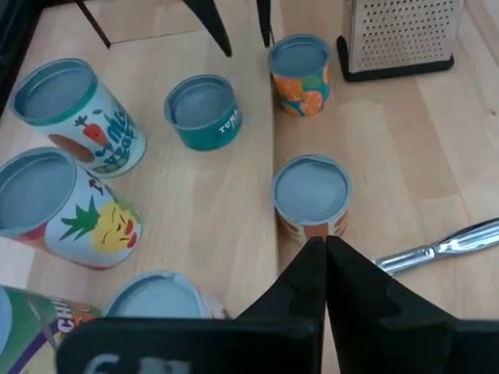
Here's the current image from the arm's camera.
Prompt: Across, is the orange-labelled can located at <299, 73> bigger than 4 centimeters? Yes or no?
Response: Yes

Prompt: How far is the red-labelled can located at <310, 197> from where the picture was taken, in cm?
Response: Approx. 27.6 centimeters

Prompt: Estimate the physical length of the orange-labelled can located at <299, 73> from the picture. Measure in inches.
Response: Approx. 3.4 inches

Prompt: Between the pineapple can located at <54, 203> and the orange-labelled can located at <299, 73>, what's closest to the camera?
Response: The pineapple can

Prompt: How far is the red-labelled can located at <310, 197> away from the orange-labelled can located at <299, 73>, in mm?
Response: Approx. 144 millimeters

